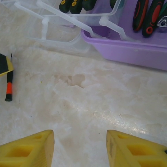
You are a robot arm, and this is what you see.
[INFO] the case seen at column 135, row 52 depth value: 17.5 cm
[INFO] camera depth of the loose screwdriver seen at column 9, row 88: 33.7 cm
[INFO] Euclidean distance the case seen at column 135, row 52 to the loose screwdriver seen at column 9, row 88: 30.4 cm
